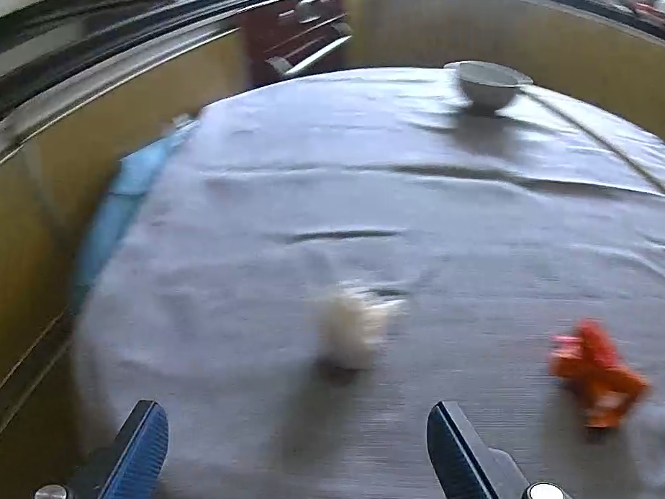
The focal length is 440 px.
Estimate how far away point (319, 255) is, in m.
0.35
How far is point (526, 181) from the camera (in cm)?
42.8
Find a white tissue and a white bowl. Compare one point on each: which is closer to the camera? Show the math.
White tissue: at (353, 315), depth ≈ 25.5 cm
White bowl: at (489, 85), depth ≈ 51.4 cm
Depths: 25.5 < 51.4
Closer to the camera: white tissue
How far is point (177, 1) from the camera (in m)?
0.48
